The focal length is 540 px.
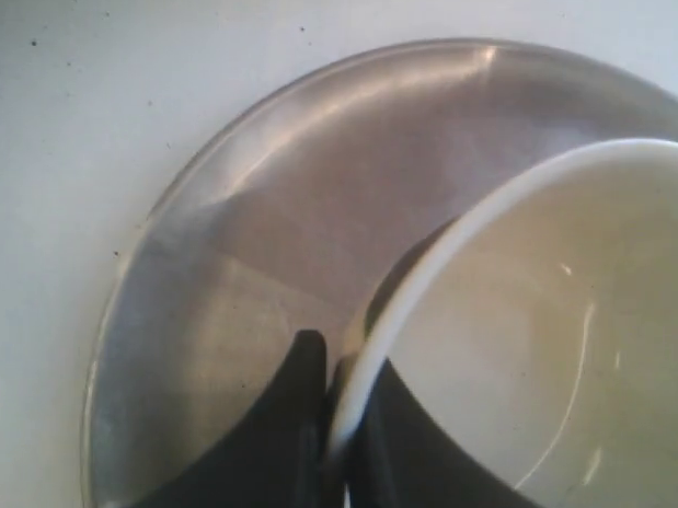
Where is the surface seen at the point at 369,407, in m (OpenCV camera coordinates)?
(0.005, 0.024, 0.087)

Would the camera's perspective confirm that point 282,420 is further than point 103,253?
No

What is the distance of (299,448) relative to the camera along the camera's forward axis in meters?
0.07

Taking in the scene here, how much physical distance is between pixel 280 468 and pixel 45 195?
0.479ft

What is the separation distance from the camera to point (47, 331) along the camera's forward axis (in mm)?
168

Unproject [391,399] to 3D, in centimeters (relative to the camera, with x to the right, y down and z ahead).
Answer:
(0.9, 2.4, 9.0)

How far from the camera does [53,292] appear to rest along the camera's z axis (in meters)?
0.17

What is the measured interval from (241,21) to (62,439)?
0.506ft

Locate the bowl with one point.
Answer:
(536, 356)

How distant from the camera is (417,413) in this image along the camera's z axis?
87 mm

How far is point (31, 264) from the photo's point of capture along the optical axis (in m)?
0.17

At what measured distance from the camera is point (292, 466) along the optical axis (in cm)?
7.0

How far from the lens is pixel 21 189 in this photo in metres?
0.18

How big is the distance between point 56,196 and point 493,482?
0.16 m

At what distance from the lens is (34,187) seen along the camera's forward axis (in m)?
0.18

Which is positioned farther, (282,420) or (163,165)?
(163,165)

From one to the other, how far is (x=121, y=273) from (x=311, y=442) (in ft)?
0.39
